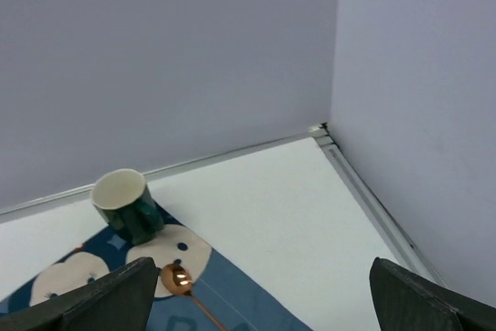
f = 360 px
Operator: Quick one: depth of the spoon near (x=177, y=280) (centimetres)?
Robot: Looks like 54.2 cm.
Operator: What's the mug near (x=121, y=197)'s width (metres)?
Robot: 0.075 m, roughly.
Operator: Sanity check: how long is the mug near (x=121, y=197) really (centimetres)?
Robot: I'd say 12.3 cm.
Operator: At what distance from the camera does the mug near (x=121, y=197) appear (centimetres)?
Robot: Its depth is about 53.5 cm.
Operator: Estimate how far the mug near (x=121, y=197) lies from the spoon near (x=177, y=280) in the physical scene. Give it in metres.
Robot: Around 0.150 m, point to point.
